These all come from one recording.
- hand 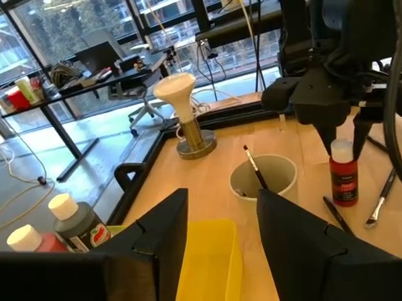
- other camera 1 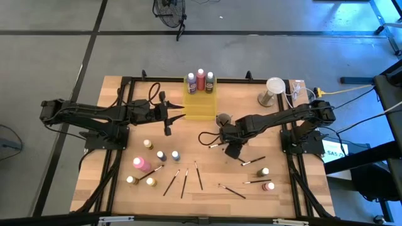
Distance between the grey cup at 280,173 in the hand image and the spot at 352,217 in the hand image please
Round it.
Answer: 12cm
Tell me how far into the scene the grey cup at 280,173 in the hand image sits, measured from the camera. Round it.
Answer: 35cm
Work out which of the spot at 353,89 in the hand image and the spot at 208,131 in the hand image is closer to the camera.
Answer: the spot at 353,89 in the hand image
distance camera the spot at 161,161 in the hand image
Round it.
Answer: 66cm
